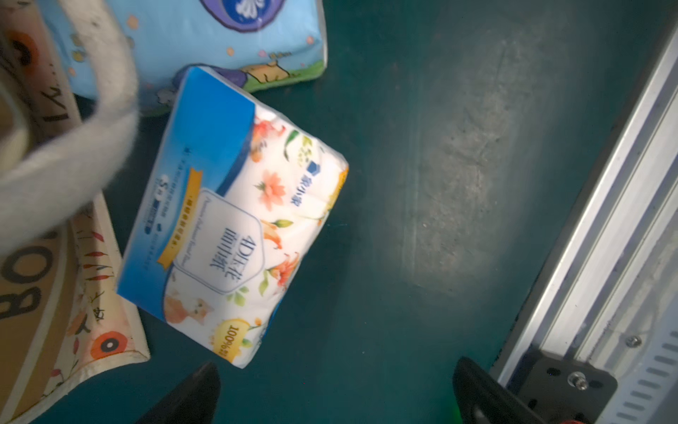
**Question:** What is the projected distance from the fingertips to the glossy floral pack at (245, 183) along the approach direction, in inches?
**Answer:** 1.6

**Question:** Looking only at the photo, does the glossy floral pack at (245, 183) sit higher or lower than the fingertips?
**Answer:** higher

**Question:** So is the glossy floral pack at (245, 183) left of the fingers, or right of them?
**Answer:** left

